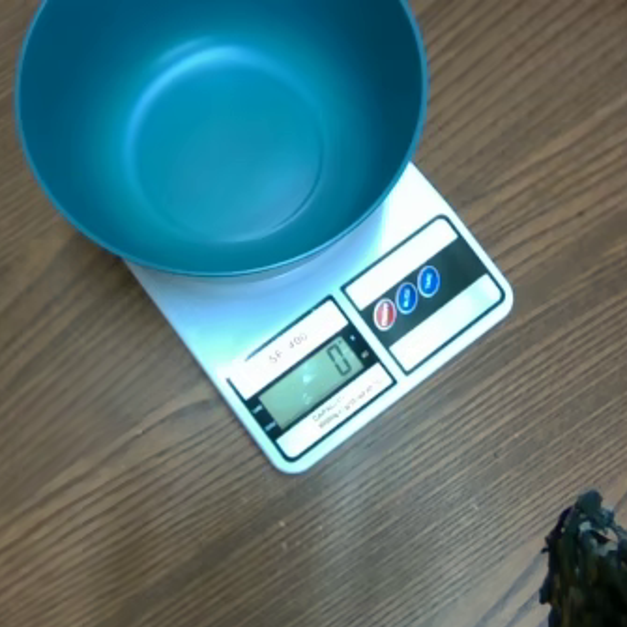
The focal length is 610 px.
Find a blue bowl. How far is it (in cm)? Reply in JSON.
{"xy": [221, 113], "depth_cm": 30.9}
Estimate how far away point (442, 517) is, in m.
0.308
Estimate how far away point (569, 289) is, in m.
0.328
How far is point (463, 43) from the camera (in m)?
0.359
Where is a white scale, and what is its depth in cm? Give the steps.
Location: (319, 337)
Edges: (208, 374), (445, 200)
Apparent size = sqrt((445 - 208)**2 + (374 - 200)**2) = 294 px
Physical size ~ 15.2 cm
Depth = focal length * physical size / apparent size = 610 * 15.2 / 294 = 31.5 cm
